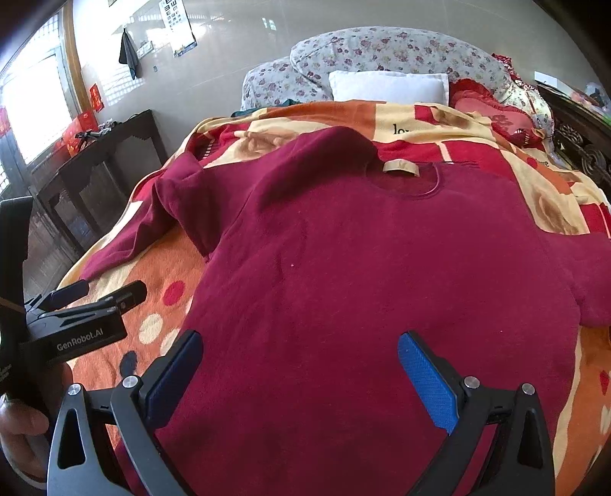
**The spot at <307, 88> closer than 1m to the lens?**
yes

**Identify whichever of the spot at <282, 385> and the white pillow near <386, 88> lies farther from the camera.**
the white pillow near <386, 88>

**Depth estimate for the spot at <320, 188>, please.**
approximately 0.235m

